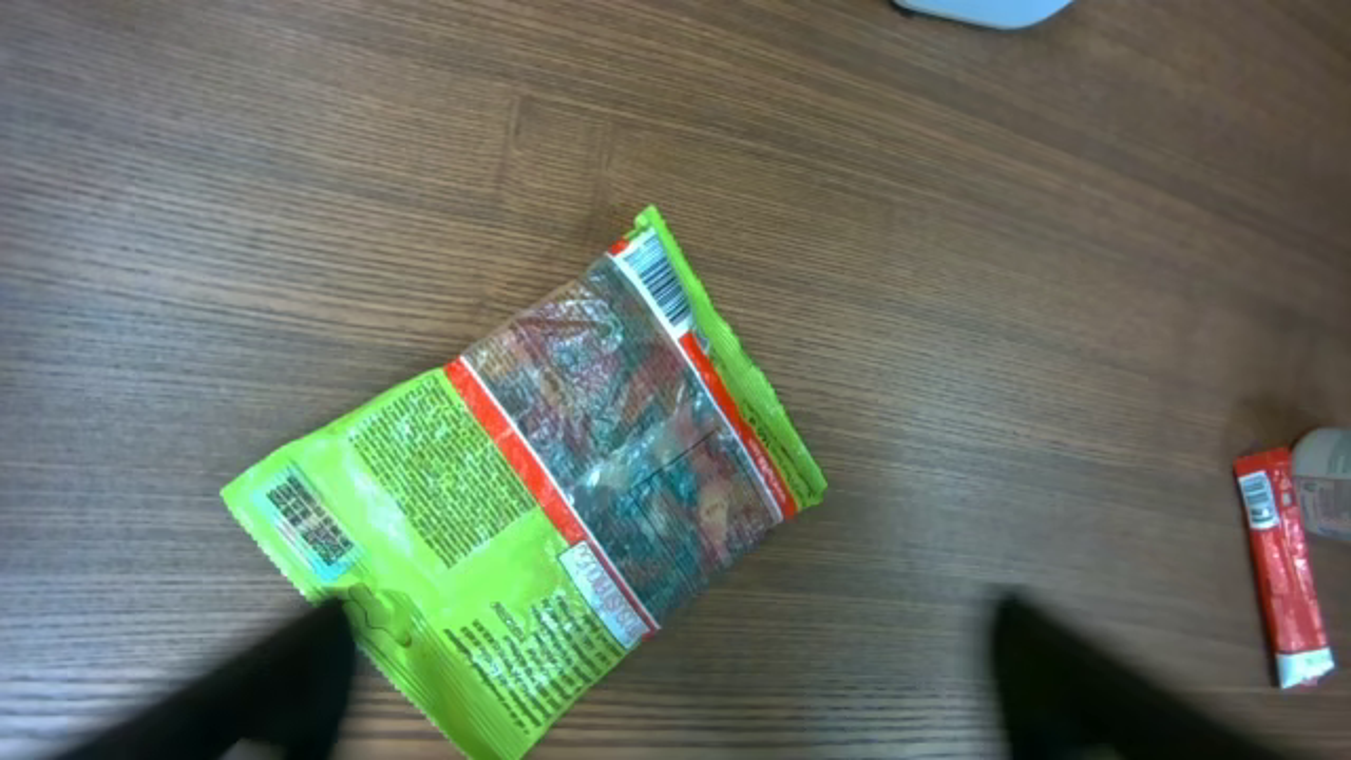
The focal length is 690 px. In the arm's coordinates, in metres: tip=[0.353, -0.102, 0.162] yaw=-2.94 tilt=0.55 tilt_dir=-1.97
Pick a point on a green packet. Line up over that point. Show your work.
Green packet: at (522, 505)
Going straight down, the gripper lands at: (528, 468)
Error right in the image ≈ -0.002 m
Error up in the image ≈ -0.014 m
Image right, in the arm's axes = (cos(yaw), sin(yaw)) = (cos(-2.94), sin(-2.94)) = (-0.980, -0.200)
Image up, in the arm's axes = (-sin(yaw), cos(yaw)) = (0.200, -0.980)
Move = error right * image right + error up * image up = -0.002 * (-0.980, -0.200) + (-0.014) * (0.200, -0.980) = (-0.001, 0.014) m
Goal = tip + move = (0.353, -0.102) + (-0.001, 0.014) = (0.352, -0.088) m
Length of the move = sqrt((-0.001)^2 + 0.014^2) = 0.014 m
Lined up before the move (within 0.02 m)? 0.014 < 0.02, so yes
